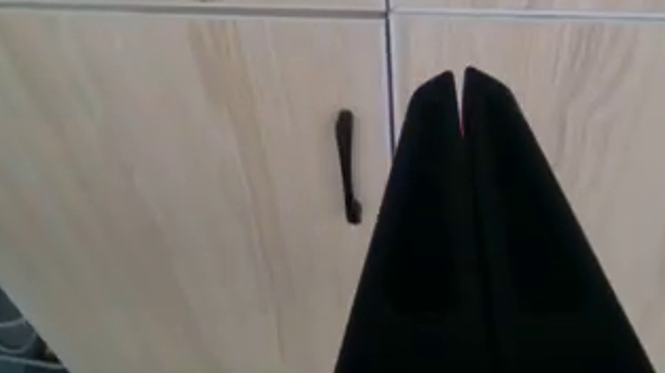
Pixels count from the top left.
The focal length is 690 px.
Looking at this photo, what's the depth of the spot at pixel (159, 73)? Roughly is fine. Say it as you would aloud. forty-two centimetres
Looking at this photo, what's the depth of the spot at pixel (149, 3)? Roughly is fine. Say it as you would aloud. thirty-eight centimetres
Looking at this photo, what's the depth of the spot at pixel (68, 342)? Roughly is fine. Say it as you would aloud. seventy-six centimetres
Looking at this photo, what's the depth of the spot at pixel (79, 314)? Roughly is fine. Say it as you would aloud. seventy-two centimetres
